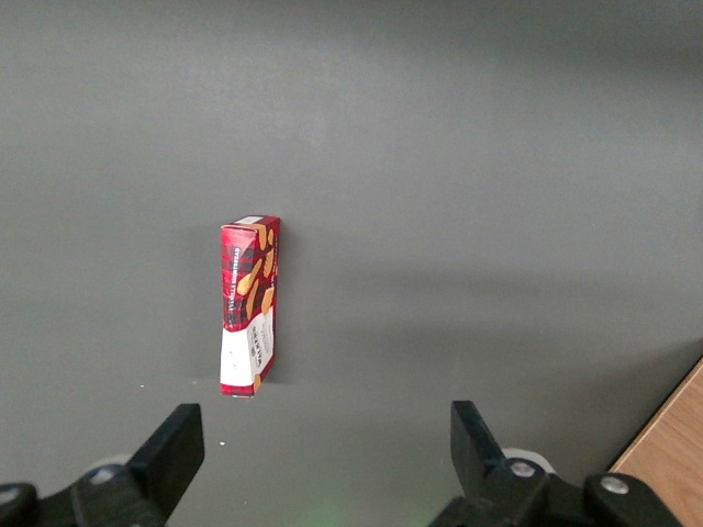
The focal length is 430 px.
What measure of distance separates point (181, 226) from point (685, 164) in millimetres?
621

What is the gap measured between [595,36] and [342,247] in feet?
1.229

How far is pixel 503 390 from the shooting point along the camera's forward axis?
0.592 meters

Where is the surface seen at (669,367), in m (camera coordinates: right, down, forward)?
(0.428, 0.133, 0.576)

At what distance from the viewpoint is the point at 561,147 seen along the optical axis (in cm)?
50.6

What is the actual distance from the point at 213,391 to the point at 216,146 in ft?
1.102

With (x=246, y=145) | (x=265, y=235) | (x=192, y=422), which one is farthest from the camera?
(x=246, y=145)

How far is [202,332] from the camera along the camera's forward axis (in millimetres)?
570

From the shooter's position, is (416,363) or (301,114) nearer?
(301,114)

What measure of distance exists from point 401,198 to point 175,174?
0.912ft

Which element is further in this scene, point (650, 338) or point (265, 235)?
point (650, 338)

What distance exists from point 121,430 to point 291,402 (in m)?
0.254

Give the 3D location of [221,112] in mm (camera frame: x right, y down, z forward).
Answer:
(-157, -185, 500)

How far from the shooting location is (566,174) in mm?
513

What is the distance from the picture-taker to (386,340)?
22.61 inches

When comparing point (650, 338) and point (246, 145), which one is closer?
point (246, 145)

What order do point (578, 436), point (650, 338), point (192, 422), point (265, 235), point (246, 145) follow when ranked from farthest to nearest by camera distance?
point (578, 436), point (650, 338), point (246, 145), point (265, 235), point (192, 422)

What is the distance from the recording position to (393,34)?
475 mm

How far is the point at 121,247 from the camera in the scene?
540 millimetres

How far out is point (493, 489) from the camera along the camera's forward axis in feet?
0.297

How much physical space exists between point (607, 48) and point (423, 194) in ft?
0.851

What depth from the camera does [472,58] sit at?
1.578 ft

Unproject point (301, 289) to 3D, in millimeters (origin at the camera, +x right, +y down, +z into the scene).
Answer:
(-69, 26, 555)
